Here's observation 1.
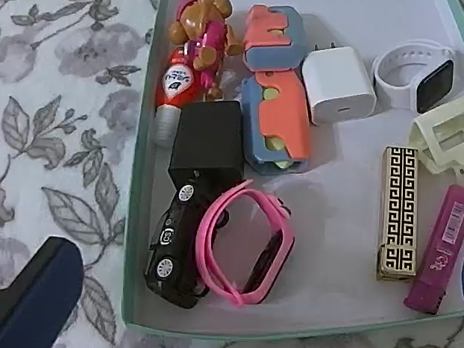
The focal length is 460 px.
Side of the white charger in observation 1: right.
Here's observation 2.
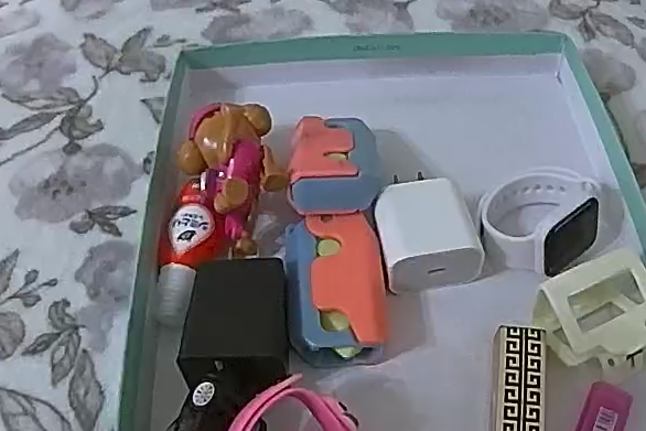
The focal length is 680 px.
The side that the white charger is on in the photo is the right.
